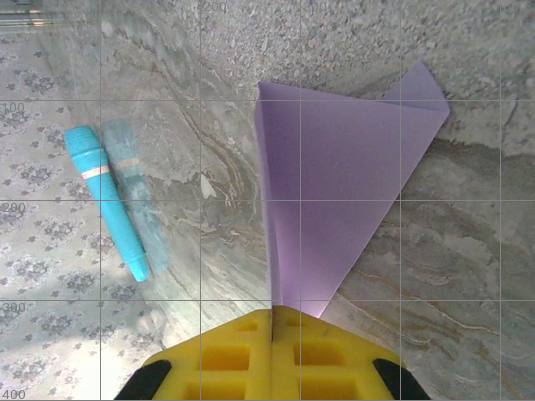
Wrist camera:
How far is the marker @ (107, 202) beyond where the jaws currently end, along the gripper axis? 346 millimeters
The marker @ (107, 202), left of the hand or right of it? Left
